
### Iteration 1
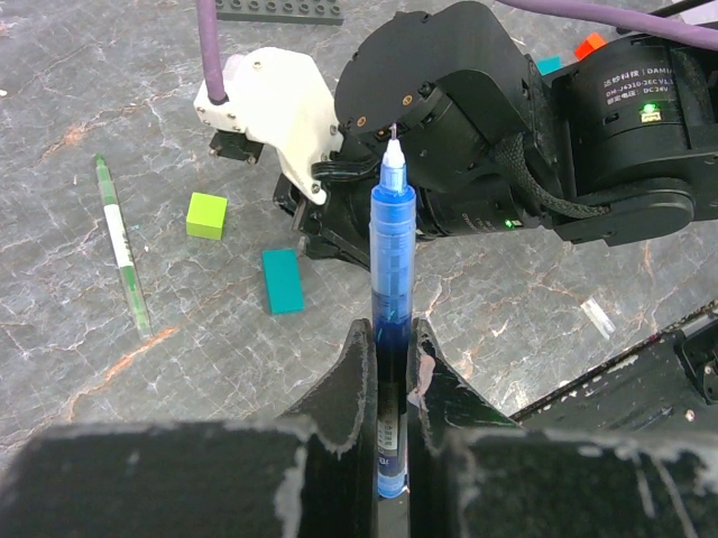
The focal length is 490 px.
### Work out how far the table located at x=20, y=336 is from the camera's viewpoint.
About 13.1 in.

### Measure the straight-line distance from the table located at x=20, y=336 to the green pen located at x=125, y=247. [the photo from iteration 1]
About 3.3 in.


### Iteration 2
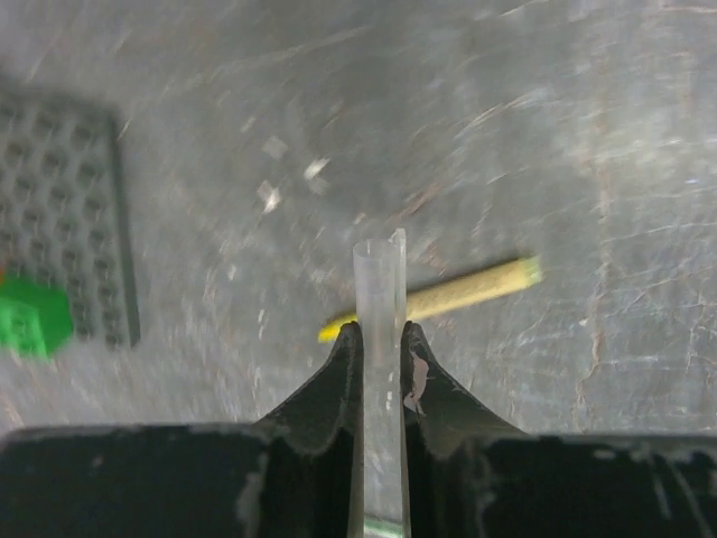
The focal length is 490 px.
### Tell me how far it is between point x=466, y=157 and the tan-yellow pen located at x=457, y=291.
About 2.1 in.

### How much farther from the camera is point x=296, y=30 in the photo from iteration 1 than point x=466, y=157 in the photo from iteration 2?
11.8 in.

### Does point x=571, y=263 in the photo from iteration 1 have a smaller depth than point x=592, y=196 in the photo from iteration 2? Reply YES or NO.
NO.


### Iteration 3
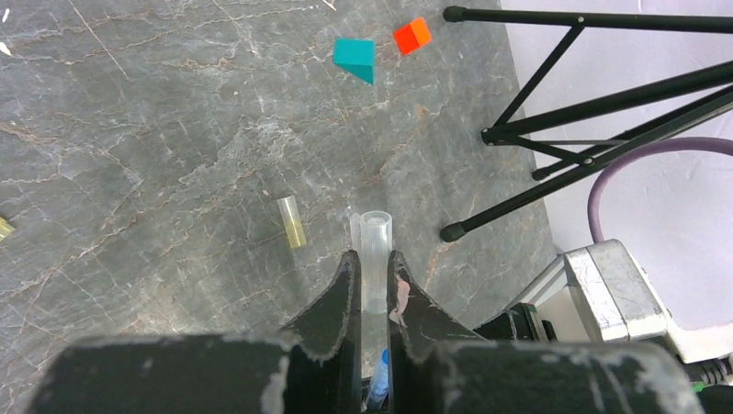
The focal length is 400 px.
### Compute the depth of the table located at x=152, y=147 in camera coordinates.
About 9.7 in.

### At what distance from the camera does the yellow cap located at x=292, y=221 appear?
About 11.7 in.

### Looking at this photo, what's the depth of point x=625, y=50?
About 20.5 in.


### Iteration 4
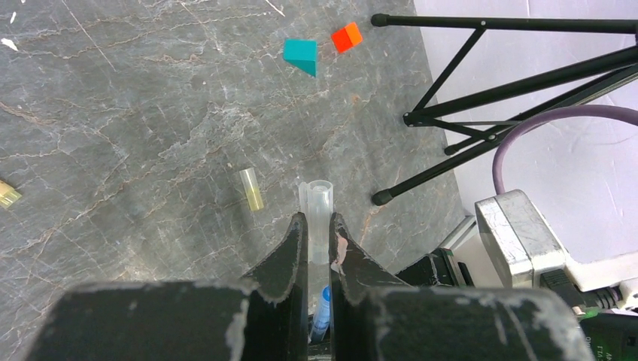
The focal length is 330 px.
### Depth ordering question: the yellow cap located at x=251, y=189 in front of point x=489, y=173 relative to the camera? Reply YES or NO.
YES.

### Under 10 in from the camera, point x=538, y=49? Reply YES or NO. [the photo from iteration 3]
NO.

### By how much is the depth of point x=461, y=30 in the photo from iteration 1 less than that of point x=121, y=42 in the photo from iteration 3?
2.8 in.

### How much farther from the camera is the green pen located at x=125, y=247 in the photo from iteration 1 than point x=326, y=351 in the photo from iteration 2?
4.6 in.

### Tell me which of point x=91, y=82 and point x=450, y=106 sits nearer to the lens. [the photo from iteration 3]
Point x=91, y=82.

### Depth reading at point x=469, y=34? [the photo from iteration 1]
About 6.7 in.

